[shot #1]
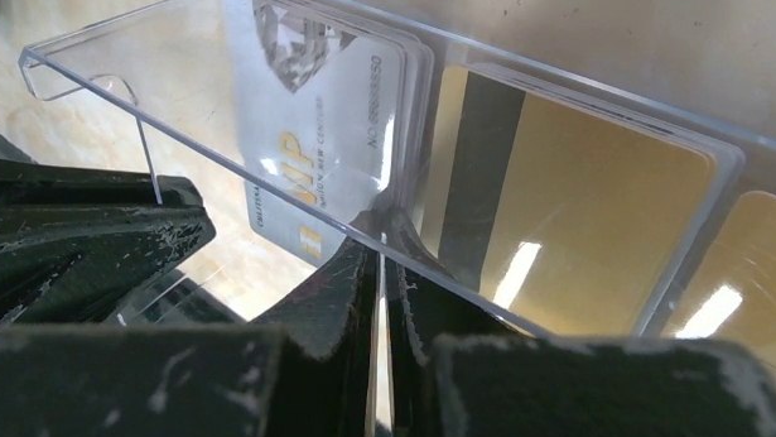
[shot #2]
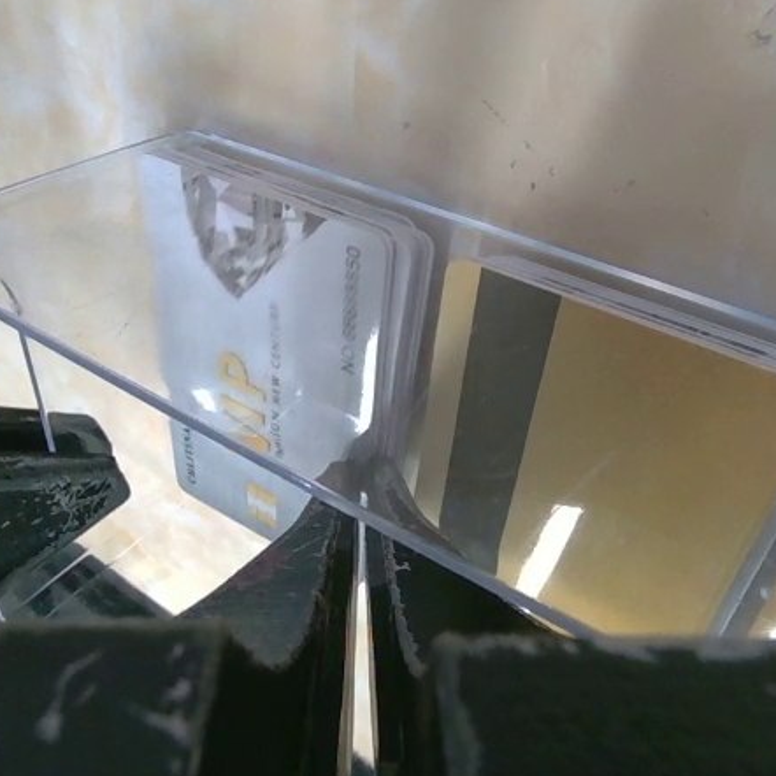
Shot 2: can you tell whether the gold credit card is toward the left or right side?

right

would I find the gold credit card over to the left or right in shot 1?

right

